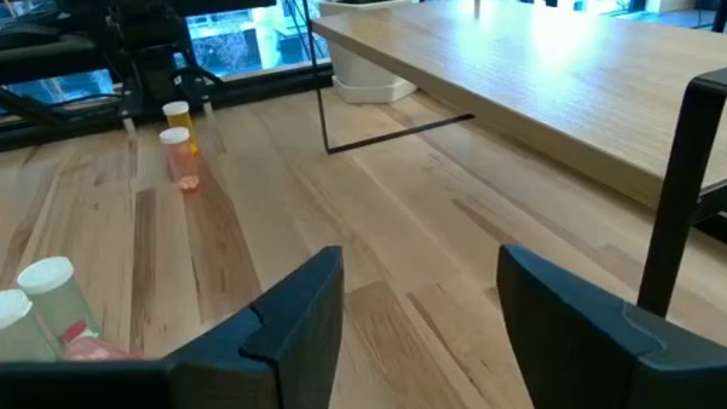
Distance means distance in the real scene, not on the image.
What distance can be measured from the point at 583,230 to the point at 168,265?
0.332 meters

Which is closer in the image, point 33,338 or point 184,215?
point 33,338

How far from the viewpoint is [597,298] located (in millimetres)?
76

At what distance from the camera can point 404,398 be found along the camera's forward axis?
25.2 centimetres

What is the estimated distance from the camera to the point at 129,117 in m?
0.641

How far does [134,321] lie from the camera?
32.1 cm

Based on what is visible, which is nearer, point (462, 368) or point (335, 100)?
point (462, 368)

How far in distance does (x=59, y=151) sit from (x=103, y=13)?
21.7 centimetres

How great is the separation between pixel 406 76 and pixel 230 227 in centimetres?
21.7

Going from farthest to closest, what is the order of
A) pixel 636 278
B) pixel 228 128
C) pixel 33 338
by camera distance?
1. pixel 228 128
2. pixel 636 278
3. pixel 33 338

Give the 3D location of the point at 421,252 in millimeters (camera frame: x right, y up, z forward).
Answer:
(45, -37, 359)

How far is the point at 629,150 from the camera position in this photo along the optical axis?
0.158m

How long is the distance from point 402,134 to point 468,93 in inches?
13.11

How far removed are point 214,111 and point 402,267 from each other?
465 millimetres

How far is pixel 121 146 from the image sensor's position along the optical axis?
603mm

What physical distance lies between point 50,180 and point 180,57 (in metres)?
0.275

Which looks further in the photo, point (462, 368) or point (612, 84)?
point (462, 368)

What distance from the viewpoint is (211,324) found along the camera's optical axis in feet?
1.027

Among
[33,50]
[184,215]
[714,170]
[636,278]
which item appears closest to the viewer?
[714,170]

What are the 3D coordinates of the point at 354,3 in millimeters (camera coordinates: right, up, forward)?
(-12, 272, 613)

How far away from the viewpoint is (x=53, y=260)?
0.284 meters

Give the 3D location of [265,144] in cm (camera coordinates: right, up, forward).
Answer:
(-11.9, 7.4, 56.8)

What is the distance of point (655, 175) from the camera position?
0.472ft
